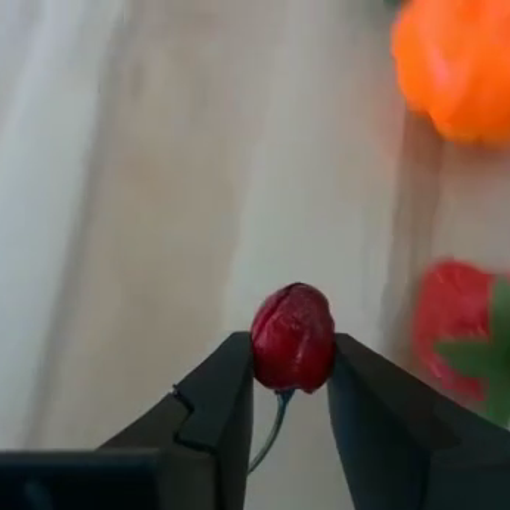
Should a planner that only sees the right half of the picture be able to grasp the strawberry at <488, 344>?
yes
Knock the red cherry at <292, 325> into the strawberry at <488, 344>: which way does the strawberry at <488, 344> go on camera, right or left?
right
